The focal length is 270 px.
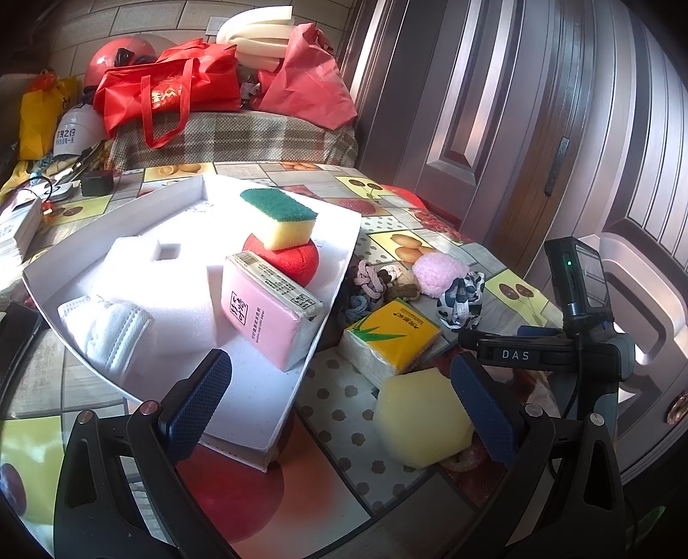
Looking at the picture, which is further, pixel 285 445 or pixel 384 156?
pixel 384 156

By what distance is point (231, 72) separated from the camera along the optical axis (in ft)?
1.652

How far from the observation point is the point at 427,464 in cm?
12.2

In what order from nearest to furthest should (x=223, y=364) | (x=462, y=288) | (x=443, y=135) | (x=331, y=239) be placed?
(x=223, y=364) < (x=462, y=288) < (x=331, y=239) < (x=443, y=135)

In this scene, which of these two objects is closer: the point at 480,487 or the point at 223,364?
the point at 223,364

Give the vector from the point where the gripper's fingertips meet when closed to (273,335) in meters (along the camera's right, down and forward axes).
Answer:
(-0.040, -0.003, 0.025)

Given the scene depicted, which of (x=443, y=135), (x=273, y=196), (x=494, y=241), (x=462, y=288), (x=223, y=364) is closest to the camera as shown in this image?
(x=223, y=364)

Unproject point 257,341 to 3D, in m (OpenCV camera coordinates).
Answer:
(-0.054, 0.039, 0.167)

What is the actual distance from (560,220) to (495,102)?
41.8 cm

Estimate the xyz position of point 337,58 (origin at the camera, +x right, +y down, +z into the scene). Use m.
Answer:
(-0.010, -0.860, 0.750)

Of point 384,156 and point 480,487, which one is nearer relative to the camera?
point 480,487

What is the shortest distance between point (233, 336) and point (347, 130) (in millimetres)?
736

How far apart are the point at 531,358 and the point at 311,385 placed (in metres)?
0.159

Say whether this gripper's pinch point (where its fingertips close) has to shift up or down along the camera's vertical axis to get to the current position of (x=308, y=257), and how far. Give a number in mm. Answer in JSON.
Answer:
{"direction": "up", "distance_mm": 54}

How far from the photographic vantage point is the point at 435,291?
0.274 m

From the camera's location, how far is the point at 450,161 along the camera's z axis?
29.30 inches

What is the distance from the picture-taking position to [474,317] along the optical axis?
0.240 m

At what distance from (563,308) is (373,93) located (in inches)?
33.87

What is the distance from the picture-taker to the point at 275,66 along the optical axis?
2.011ft

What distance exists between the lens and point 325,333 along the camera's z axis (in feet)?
0.682

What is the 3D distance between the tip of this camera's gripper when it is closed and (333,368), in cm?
6.1

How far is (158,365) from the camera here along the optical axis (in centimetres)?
13.8

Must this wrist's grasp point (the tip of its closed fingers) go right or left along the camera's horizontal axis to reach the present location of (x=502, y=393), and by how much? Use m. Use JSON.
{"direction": "right", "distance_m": 0.057}

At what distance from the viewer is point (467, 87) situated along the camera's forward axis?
60.6cm

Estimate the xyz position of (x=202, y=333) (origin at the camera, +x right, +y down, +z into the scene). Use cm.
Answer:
(-9.0, 3.3, 15.5)

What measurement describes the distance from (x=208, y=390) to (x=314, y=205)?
0.281m

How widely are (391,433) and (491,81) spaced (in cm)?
91.0
